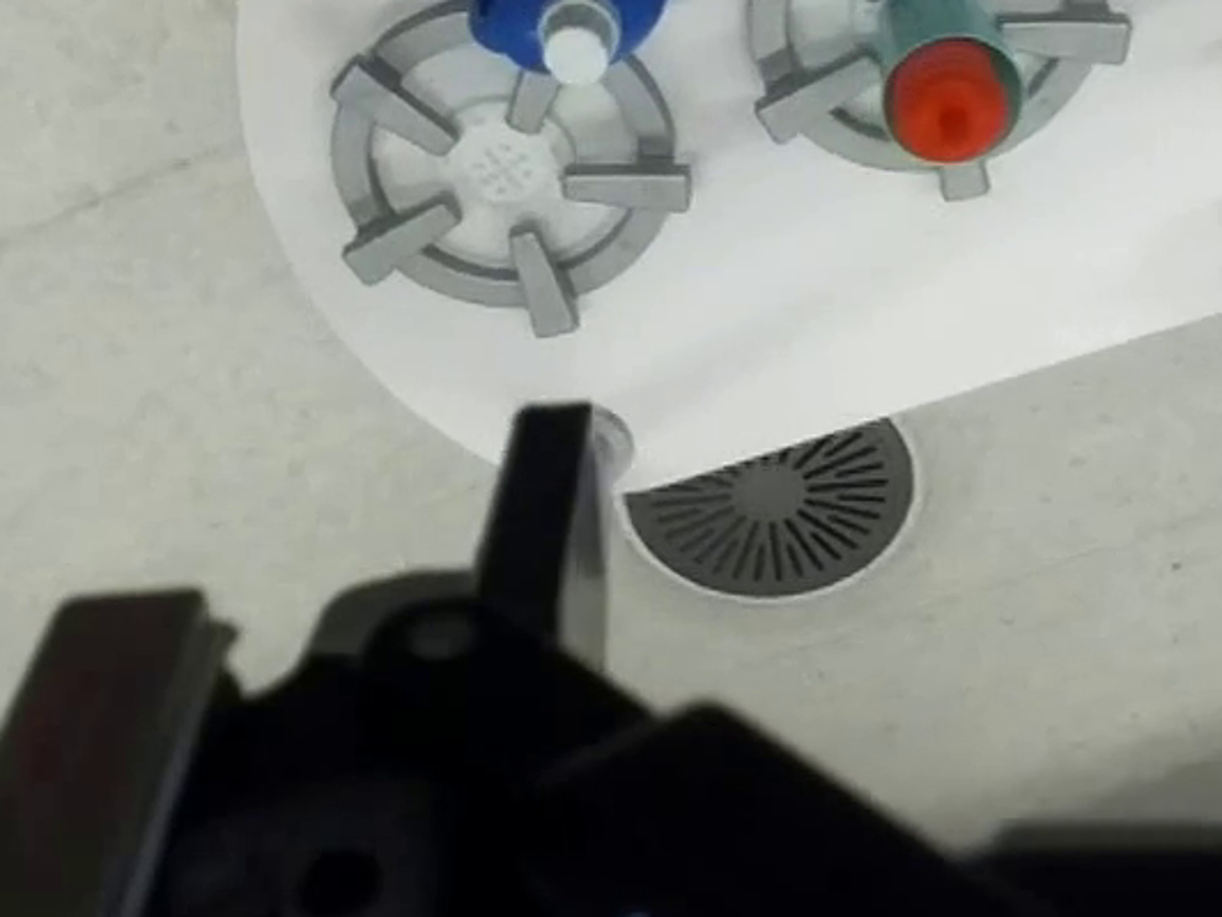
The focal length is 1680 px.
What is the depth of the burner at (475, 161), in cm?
63.0
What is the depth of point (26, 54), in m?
1.098
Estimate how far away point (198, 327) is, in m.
1.217
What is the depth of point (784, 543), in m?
1.337
